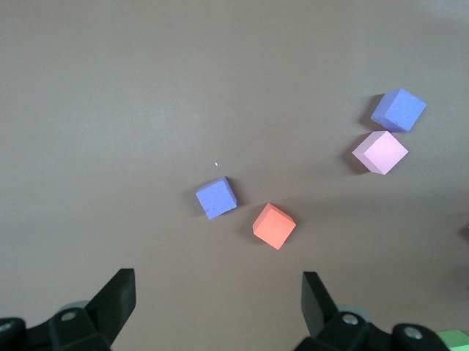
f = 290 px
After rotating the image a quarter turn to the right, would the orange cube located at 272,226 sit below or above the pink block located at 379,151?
Above.

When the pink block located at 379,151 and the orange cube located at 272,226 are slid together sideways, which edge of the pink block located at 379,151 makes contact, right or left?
Left.

